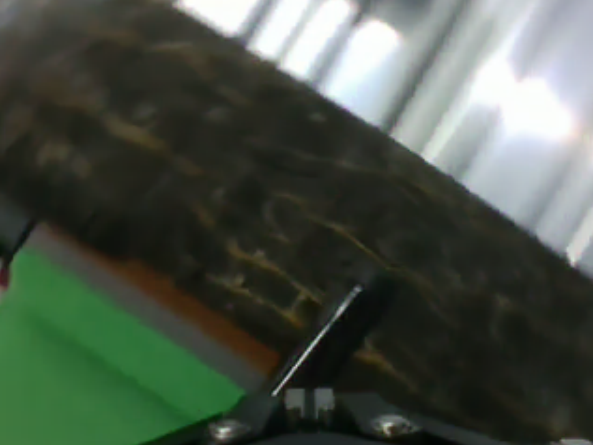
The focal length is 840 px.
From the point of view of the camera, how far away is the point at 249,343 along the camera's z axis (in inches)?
15.17

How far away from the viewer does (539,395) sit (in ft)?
1.267

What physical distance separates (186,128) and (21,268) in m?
0.107

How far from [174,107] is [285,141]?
0.177ft

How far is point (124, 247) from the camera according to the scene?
0.393 m

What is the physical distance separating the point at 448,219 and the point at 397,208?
2.4cm

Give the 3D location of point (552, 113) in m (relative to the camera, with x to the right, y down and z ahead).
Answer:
(0.121, -0.052, 0.394)

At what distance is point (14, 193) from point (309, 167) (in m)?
0.137

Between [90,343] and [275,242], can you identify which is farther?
[275,242]

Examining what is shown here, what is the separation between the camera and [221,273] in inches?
15.41

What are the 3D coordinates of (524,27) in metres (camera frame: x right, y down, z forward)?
(0.109, -0.093, 0.396)

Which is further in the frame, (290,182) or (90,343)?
(290,182)

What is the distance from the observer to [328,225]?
39.1 cm

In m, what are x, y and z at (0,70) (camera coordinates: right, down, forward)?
(-0.138, -0.072, 0.398)

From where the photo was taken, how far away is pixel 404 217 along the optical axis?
1.281 feet

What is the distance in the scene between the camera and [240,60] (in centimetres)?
39.5

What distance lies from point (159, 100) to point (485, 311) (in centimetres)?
18.0

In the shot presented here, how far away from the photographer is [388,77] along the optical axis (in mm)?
397

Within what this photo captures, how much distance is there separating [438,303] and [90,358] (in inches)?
6.10

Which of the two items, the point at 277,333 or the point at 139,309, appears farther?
the point at 277,333

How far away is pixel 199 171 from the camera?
1.292ft
